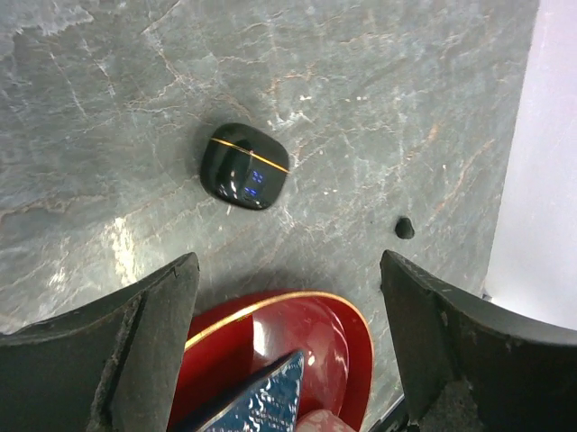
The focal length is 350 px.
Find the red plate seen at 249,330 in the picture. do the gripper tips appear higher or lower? higher
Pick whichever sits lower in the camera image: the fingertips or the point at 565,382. the point at 565,382
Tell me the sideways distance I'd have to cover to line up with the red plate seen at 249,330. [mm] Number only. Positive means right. -30
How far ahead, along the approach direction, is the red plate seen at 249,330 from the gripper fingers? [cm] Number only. 1.6
